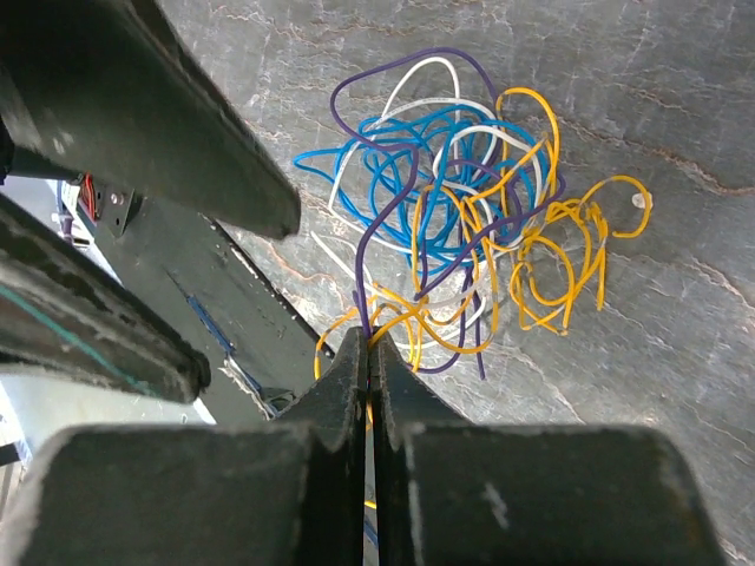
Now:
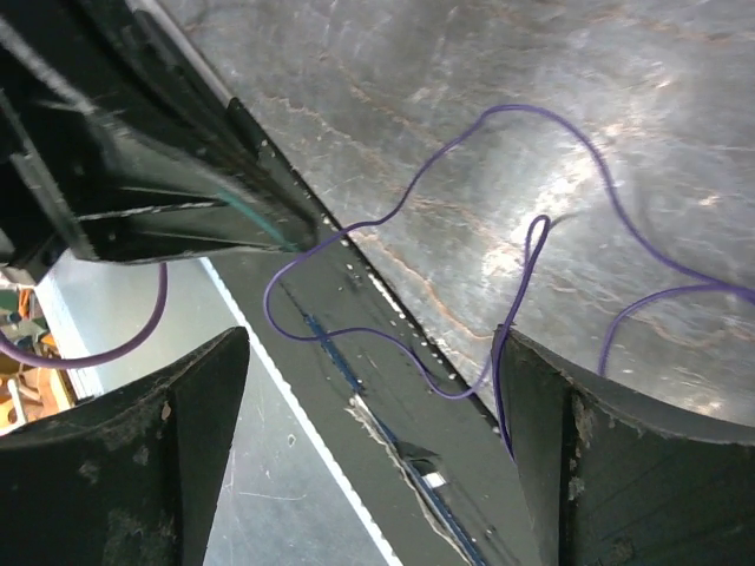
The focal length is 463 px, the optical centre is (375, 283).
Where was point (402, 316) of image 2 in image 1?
[256, 277]
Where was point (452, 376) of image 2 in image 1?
[294, 317]
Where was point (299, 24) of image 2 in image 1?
hidden
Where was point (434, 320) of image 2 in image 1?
[277, 273]
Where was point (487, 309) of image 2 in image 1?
[311, 254]
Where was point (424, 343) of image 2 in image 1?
[272, 295]
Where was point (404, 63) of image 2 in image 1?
[243, 80]
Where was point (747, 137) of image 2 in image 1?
[434, 93]
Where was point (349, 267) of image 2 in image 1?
[217, 246]
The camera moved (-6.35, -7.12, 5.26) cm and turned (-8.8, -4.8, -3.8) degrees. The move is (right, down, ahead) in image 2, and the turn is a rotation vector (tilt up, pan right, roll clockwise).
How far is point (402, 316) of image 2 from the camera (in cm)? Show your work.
Same point in image 1: (256, 277)
Lens distortion: small
Without the rotation = (256, 277) rotated by (8.8, 4.8, 3.8) degrees = (298, 199)
Disparity in y = 199 − 316 = -117 px
Pixels from centre = 199 − 283 = -84 px
Depth = (focal length × move down − pixels from centre × move ahead) ÷ disparity = (463 × (-7.12) − (-84) × 5.26) ÷ (-117) = (-3296.56 − (-441.84)) ÷ (-117) = -2854.72 ÷ (-117) = 24.4 cm
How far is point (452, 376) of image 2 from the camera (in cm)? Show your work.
Same point in image 1: (294, 317)
Lens distortion: small
Without the rotation = (294, 317) rotated by (8.8, 4.8, 3.8) degrees = (334, 242)
Disparity in y = 242 − 376 = -134 px
Pixels from centre = 242 − 283 = -41 px
Depth = (focal length × move down − pixels from centre × move ahead) ÷ disparity = (463 × (-7.12) − (-41) × 5.26) ÷ (-134) = (-3296.56 − (-215.66)) ÷ (-134) = -3080.9 ÷ (-134) = 23.0 cm
